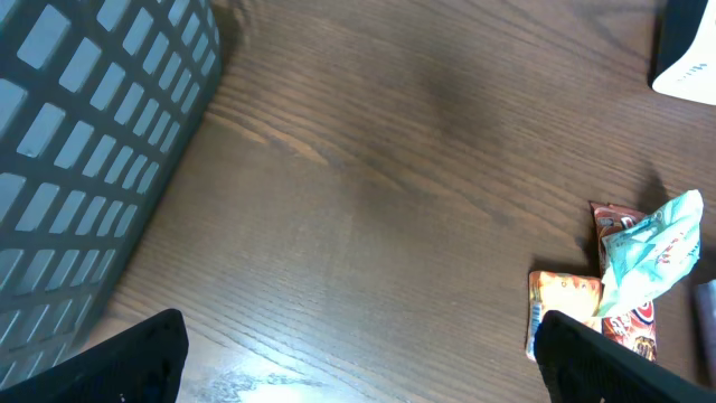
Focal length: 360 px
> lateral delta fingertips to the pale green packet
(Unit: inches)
right 9.2 in
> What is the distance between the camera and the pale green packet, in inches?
around 11.3 in
